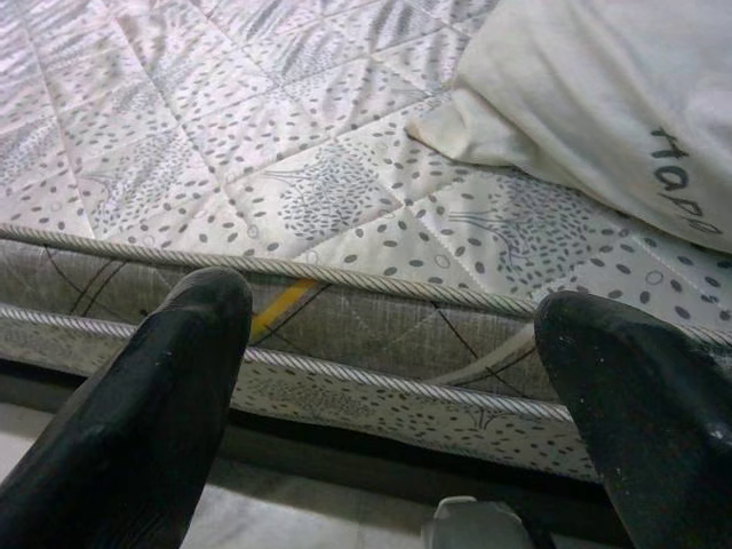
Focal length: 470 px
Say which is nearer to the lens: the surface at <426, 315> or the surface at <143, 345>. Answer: surface at <143, 345>
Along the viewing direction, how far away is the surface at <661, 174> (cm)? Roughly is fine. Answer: 24
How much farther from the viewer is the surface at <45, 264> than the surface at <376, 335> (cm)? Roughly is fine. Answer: 5
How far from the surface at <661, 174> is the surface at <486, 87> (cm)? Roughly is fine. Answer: 13
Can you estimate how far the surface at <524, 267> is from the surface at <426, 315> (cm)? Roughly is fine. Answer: 7
